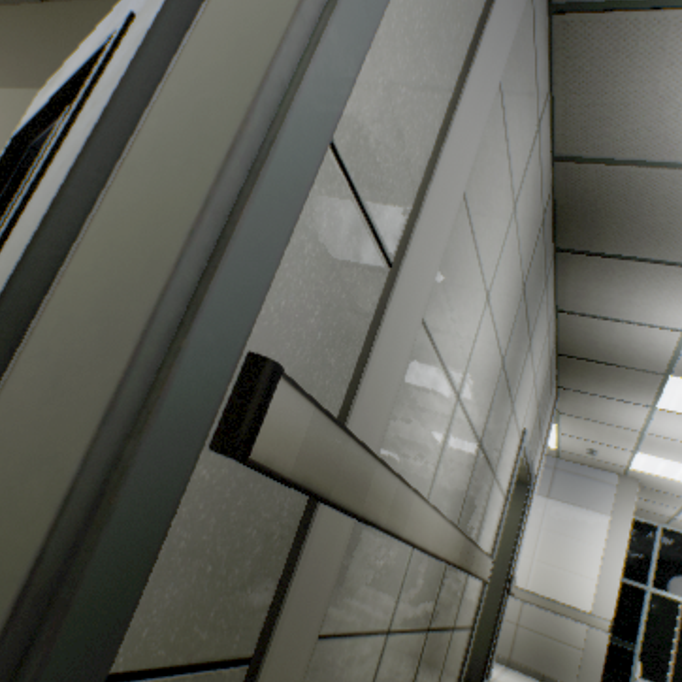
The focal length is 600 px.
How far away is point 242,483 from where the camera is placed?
1.14m

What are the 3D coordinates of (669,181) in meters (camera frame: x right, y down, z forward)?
(1.82, -0.88, 3.39)

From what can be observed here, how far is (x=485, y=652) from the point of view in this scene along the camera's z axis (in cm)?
581

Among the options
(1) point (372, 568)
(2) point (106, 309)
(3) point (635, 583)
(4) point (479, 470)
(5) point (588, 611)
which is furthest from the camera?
(3) point (635, 583)

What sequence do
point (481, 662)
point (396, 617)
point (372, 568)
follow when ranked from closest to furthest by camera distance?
point (372, 568) < point (396, 617) < point (481, 662)

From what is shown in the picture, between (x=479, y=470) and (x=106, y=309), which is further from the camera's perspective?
(x=479, y=470)

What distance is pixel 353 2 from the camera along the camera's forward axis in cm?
109

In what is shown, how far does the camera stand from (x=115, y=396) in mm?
786

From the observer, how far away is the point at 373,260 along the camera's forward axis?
1502 mm

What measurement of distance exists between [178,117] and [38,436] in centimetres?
54

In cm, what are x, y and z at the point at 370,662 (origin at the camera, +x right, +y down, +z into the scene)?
(10, 116, 217)

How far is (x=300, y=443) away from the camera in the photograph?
1217mm

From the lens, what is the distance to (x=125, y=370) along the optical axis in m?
0.79

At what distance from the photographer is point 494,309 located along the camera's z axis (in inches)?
116

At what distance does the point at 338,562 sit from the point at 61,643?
94 centimetres

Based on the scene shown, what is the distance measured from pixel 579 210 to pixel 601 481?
7140 millimetres

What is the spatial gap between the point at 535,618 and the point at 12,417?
10.0 m

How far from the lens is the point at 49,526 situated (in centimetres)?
73

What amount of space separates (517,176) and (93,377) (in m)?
2.44

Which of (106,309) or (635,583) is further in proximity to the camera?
(635,583)

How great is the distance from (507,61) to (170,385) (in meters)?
1.98

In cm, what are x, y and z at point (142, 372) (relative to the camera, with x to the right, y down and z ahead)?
(-27, 4, 82)

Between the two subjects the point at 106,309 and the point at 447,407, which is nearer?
the point at 106,309
